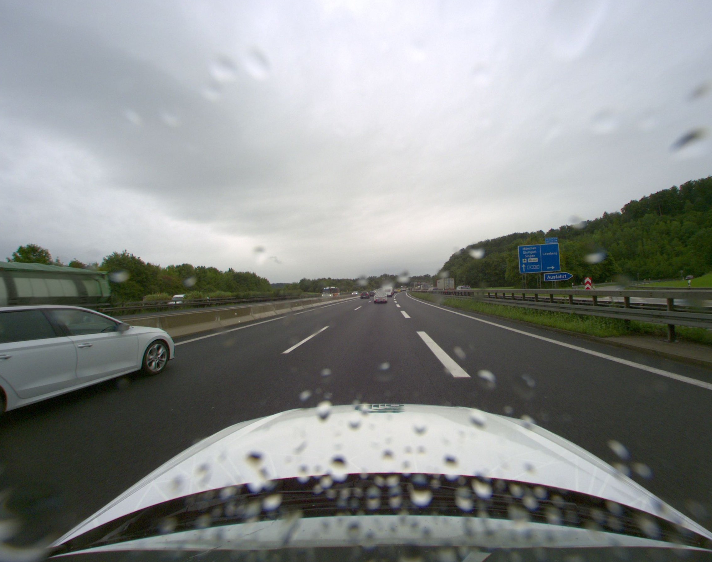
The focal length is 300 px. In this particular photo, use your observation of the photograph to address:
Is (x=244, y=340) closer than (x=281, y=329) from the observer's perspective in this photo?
Yes

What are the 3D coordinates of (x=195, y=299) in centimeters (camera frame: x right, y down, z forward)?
(-1938, 233, 3821)

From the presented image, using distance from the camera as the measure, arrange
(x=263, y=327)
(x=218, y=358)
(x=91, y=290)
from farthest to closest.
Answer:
(x=91, y=290) > (x=263, y=327) > (x=218, y=358)

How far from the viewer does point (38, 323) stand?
4.22 m

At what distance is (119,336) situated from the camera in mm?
5457

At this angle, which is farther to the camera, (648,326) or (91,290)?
(91,290)

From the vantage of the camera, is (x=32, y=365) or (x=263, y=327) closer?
(x=32, y=365)

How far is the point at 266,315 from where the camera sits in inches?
763

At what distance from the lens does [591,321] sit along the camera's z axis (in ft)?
30.2

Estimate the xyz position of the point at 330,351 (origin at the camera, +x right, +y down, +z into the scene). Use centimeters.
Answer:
(-63, 180, 772)

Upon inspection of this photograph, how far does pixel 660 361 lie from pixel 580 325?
4.04 m

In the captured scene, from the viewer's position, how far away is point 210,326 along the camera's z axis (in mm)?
13230

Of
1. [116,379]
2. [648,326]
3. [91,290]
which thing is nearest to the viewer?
[116,379]

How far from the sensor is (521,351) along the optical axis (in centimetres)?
700

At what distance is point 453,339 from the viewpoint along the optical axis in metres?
9.15

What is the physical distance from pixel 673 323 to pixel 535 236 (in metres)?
68.3

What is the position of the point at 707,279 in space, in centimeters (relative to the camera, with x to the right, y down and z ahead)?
(7734, -24, 6118)

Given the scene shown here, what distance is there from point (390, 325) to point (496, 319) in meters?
5.95

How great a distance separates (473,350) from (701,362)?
432 cm

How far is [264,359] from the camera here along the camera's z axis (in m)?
7.02

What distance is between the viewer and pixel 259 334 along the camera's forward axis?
1149cm

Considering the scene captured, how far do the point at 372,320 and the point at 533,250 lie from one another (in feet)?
125

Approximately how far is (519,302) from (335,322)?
935 cm
